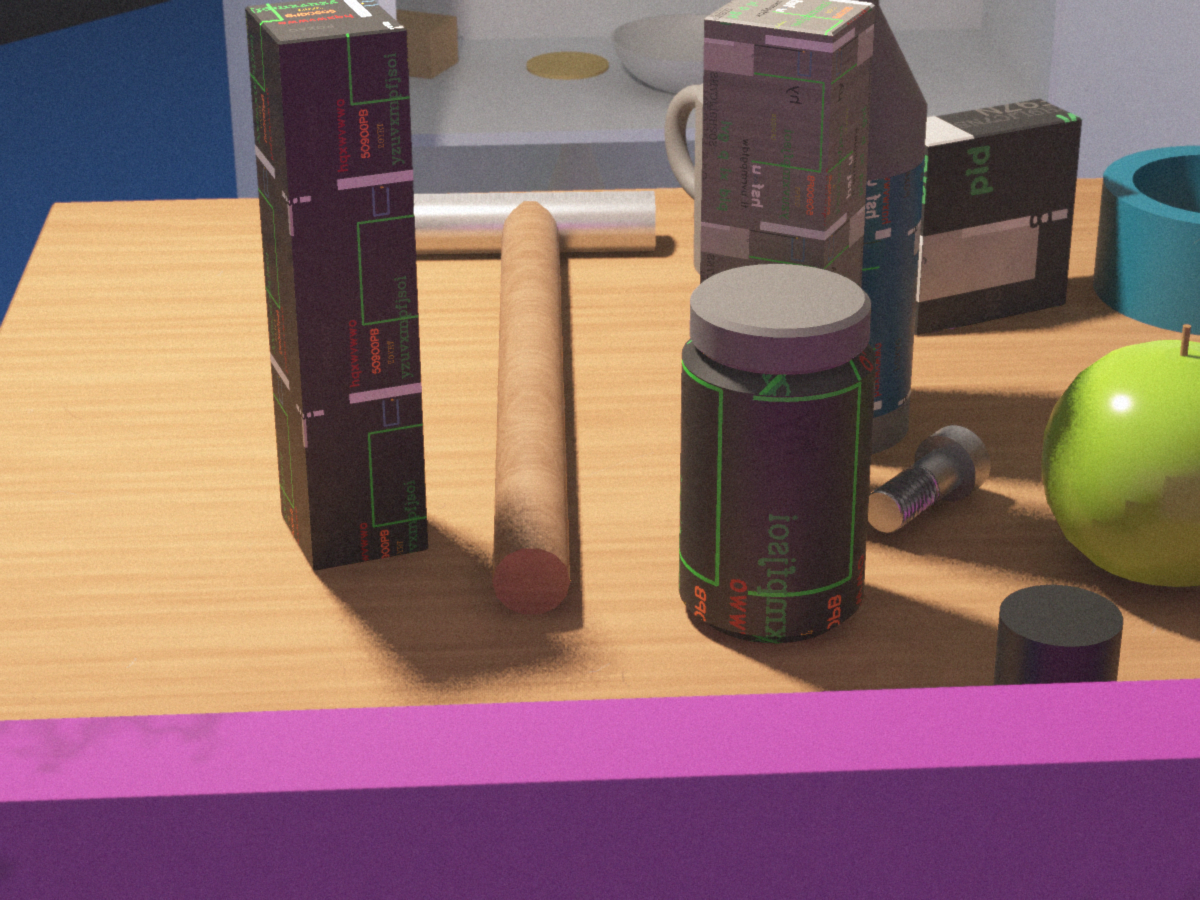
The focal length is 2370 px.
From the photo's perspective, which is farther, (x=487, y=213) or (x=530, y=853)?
(x=487, y=213)

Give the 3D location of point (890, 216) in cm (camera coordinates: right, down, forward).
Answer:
(10.2, -8.2, 83.1)

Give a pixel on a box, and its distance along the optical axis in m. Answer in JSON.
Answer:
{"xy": [340, 275], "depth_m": 0.752}

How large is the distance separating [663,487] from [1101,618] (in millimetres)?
213

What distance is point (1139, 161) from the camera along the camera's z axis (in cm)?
101.5

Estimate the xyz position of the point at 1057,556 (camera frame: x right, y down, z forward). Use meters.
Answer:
(0.155, 0.036, 0.801)

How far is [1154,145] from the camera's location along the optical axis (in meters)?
2.18

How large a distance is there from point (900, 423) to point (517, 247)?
0.659 feet

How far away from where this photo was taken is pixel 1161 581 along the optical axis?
76.3 centimetres

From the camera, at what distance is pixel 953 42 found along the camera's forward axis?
2508mm

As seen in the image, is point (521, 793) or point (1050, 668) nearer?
point (521, 793)

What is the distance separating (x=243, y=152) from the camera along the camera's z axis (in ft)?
7.25

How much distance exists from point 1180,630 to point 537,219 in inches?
14.67

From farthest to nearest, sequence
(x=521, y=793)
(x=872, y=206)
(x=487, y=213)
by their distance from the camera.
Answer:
(x=487, y=213)
(x=872, y=206)
(x=521, y=793)

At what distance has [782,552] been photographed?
2.393ft

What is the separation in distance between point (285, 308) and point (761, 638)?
186mm

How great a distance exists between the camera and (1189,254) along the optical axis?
955 millimetres

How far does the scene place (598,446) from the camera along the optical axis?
2.880ft
